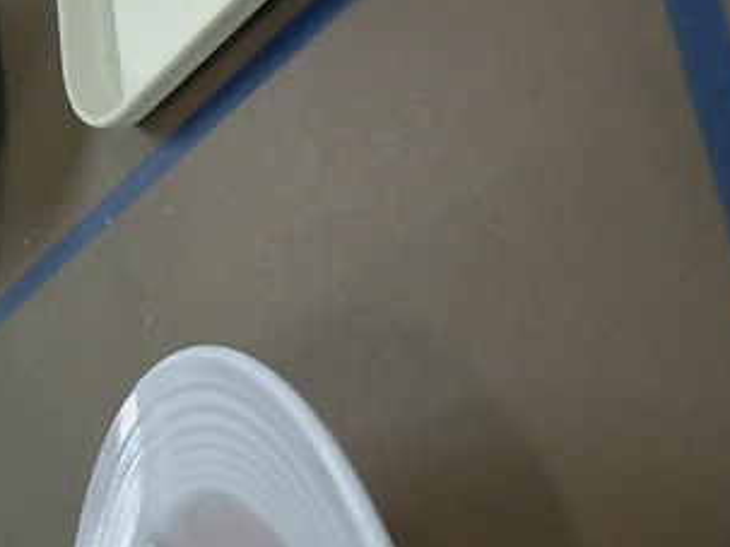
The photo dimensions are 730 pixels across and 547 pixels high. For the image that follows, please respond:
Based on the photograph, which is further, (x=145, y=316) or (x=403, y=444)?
(x=145, y=316)

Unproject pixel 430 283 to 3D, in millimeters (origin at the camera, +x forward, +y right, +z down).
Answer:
(241, 14, 2)

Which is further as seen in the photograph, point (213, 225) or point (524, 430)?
point (213, 225)

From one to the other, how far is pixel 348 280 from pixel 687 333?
0.308ft

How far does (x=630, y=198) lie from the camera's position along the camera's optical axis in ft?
0.667

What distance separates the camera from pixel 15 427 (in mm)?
401

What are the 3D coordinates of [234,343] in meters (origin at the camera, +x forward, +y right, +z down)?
(0.297, -0.035, 0.019)

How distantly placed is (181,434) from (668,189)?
111 mm

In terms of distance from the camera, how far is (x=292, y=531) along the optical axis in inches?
8.24

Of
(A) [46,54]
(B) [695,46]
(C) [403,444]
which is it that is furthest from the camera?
(A) [46,54]

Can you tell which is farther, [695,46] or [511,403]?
[511,403]

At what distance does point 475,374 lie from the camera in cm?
22.7

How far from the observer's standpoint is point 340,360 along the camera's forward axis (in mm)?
262

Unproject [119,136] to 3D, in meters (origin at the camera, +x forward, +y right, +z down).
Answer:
(0.362, -0.079, -0.044)

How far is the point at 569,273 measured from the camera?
8.34 inches

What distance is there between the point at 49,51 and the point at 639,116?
270 millimetres

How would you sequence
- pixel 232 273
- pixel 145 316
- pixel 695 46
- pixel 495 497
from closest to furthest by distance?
pixel 695 46, pixel 495 497, pixel 232 273, pixel 145 316

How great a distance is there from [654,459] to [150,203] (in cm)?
19.7

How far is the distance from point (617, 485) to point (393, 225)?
8.4 centimetres

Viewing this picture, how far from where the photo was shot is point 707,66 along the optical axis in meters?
0.195

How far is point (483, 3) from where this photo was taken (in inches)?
9.41

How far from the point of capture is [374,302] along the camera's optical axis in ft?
0.834

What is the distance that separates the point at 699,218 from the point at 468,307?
55mm
